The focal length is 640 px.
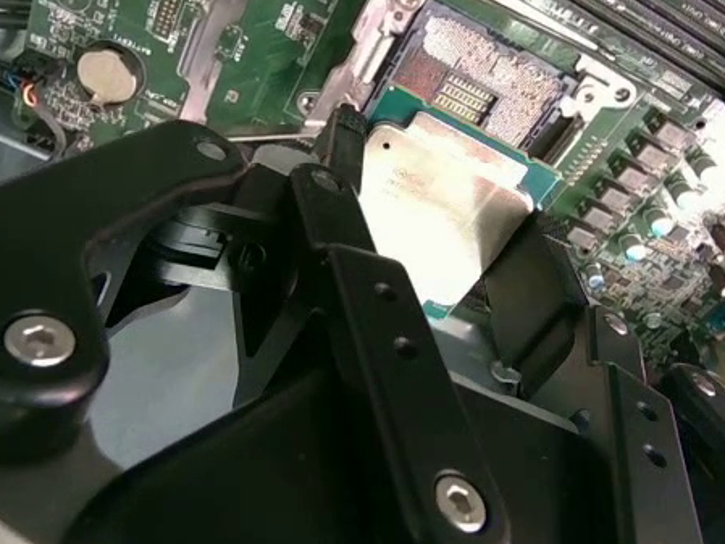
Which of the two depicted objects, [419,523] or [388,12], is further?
[388,12]

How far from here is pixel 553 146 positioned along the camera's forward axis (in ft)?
0.747

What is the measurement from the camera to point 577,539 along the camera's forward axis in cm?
7.9

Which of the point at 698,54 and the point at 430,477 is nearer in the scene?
the point at 430,477

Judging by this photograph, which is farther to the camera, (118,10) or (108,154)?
(118,10)

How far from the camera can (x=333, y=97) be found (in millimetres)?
217

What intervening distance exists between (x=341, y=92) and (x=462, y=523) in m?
0.175

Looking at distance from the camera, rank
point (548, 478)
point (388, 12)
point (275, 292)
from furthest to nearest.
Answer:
point (388, 12) → point (275, 292) → point (548, 478)

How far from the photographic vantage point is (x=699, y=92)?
0.692 feet

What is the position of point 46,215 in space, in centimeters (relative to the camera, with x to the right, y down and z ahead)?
(-3.9, -0.7, 8.0)

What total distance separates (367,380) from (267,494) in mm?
17

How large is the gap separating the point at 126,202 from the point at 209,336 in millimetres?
136

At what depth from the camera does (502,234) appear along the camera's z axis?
6.01 inches

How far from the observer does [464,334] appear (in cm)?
28.7

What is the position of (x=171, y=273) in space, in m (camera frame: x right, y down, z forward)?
(-0.032, 0.000, 0.110)

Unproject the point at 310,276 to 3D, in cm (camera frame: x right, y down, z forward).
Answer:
(-0.8, 0.1, 9.6)

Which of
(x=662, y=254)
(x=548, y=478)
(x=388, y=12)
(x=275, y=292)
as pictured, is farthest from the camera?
(x=662, y=254)

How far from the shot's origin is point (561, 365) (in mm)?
121

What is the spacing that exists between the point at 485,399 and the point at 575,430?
16mm

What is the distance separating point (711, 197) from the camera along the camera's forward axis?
0.238m

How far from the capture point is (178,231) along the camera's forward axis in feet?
0.345

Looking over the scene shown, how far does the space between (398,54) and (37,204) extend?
15.0cm

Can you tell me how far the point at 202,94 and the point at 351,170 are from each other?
11.9cm
